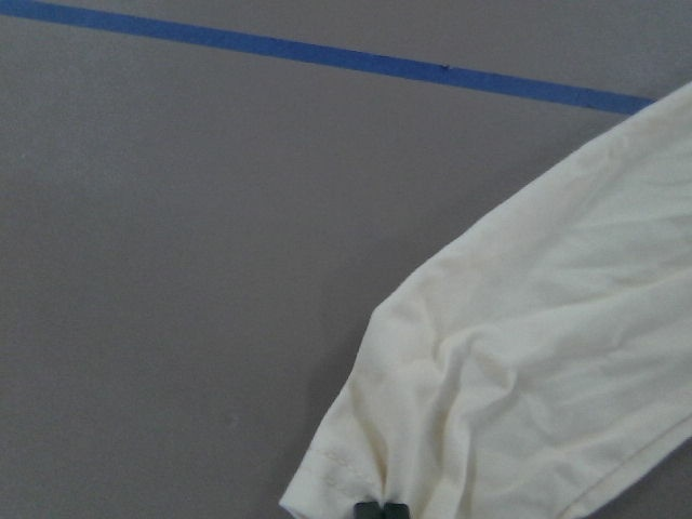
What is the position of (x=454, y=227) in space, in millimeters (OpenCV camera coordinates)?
(45, -14, 208)

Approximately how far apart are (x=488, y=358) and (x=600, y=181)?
91 mm

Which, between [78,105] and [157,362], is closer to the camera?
[157,362]

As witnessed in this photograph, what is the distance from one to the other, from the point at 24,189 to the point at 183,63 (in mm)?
87

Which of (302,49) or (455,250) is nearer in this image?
(455,250)

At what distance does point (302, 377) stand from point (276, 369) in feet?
0.034

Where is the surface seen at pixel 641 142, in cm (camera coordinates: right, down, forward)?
(12.7, -5.2, 21.5)

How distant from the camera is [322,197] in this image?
210 mm

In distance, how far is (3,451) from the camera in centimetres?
18.3

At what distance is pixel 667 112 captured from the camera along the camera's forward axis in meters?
0.218

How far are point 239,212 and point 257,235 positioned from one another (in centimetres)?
1.3

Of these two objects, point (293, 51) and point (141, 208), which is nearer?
point (141, 208)

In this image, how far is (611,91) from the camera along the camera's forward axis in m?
0.227

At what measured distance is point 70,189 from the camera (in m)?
0.209

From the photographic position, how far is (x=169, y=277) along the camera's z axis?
20.1cm

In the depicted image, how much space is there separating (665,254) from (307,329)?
5.79 inches

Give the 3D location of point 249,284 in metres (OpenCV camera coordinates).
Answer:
(-0.039, 0.009, 0.200)

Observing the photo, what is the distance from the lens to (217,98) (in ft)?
0.727

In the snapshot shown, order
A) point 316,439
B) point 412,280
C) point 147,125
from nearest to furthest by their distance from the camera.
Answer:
point 316,439 → point 412,280 → point 147,125

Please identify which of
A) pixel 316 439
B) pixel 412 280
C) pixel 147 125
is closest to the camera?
pixel 316 439

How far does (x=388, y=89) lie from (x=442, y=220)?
65 millimetres

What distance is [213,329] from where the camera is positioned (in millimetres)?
196

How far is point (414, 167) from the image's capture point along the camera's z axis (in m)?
0.215
